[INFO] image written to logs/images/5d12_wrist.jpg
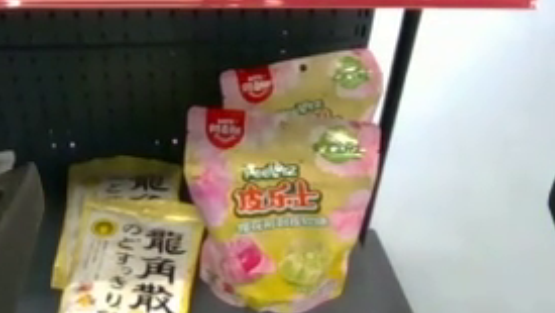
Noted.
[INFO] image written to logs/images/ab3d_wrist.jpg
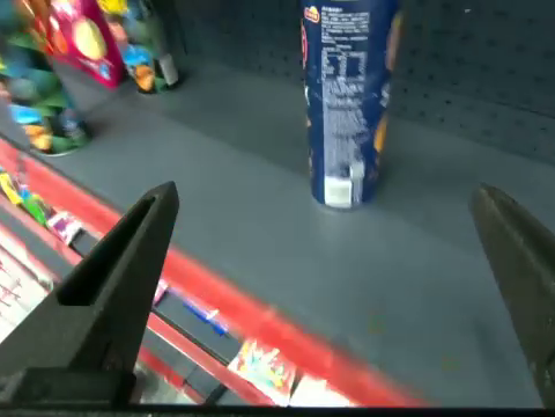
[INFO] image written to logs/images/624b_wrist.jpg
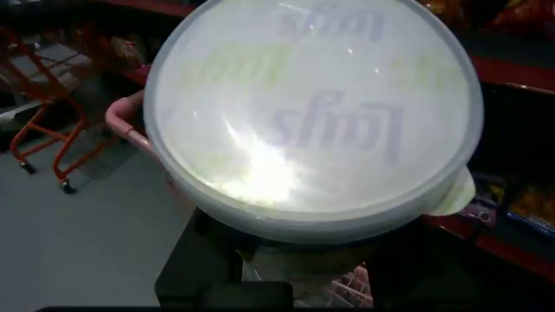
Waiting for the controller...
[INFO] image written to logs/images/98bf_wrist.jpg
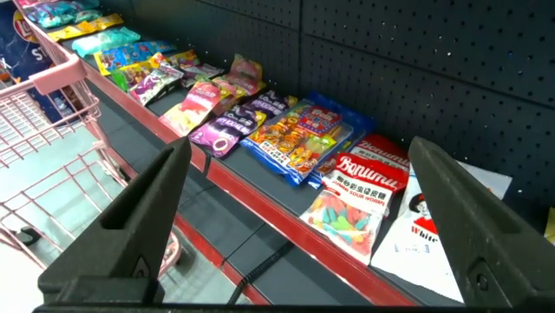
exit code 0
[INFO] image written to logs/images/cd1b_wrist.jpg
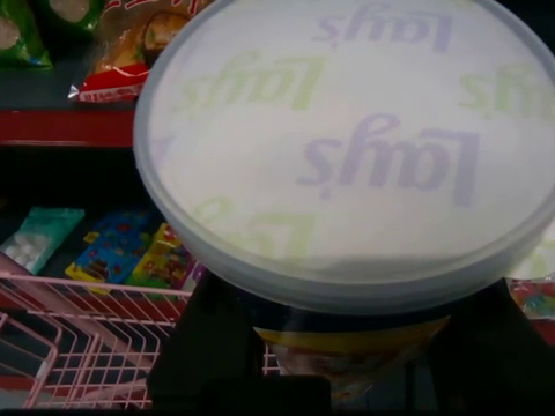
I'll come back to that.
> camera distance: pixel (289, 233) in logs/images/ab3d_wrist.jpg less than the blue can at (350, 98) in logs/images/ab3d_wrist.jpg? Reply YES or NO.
NO.
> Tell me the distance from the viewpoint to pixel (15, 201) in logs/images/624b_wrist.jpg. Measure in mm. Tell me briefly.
It's roughly 1533 millimeters from the lens.
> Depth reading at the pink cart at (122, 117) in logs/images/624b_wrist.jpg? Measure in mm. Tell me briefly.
Roughly 508 millimeters from the viewpoint.
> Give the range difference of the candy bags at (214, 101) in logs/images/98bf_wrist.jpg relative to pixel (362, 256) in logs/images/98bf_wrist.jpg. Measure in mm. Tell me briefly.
Something like 255 millimeters.
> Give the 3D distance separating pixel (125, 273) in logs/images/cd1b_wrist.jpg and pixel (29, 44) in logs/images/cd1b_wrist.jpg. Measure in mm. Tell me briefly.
About 411 millimeters apart.
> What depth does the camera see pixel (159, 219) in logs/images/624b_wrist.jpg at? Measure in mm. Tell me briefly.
That's 1399 millimeters.
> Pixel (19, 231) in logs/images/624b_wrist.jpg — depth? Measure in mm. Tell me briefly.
It's about 1392 millimeters away.
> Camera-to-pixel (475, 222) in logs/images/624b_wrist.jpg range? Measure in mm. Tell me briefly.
About 713 millimeters from the camera.
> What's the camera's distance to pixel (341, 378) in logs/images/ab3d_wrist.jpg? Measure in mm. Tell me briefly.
Close to 274 millimeters.
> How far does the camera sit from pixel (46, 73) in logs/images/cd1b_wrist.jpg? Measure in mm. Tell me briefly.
The depth is 543 millimeters.
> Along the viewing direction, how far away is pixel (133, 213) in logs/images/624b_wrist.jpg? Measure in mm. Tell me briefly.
That's 1430 millimeters.
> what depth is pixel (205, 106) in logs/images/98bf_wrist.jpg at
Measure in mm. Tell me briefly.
Somewhere near 680 millimeters.
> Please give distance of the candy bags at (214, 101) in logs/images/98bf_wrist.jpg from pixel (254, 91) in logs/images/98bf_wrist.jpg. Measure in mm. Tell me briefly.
125 millimeters
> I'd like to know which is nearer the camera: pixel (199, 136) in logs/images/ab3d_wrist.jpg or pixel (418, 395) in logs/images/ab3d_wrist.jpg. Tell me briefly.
Pixel (418, 395) in logs/images/ab3d_wrist.jpg is closer.
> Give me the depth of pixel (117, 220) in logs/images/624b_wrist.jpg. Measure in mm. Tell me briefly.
The camera is 1406 millimeters from pixel (117, 220) in logs/images/624b_wrist.jpg.
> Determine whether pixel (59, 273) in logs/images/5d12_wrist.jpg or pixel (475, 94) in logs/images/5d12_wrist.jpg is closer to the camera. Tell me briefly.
Pixel (59, 273) in logs/images/5d12_wrist.jpg is nearer the lens.
